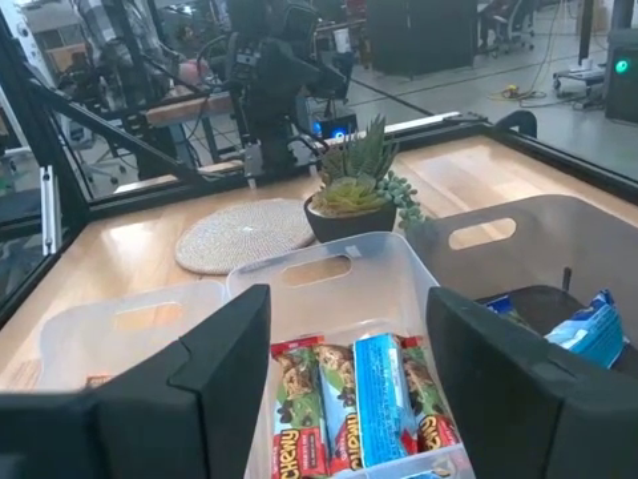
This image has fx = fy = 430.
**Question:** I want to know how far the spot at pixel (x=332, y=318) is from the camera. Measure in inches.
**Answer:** Maybe 14.4 in.

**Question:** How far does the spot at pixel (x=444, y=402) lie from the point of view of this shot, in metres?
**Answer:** Its depth is about 0.257 m.

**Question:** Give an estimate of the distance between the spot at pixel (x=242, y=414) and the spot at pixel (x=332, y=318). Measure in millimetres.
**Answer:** 291 mm

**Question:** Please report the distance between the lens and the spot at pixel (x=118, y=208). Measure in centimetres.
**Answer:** Its depth is about 74.5 cm.

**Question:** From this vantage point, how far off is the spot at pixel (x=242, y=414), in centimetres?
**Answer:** I'd say 7.8 cm.

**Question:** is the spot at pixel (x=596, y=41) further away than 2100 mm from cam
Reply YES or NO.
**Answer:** YES

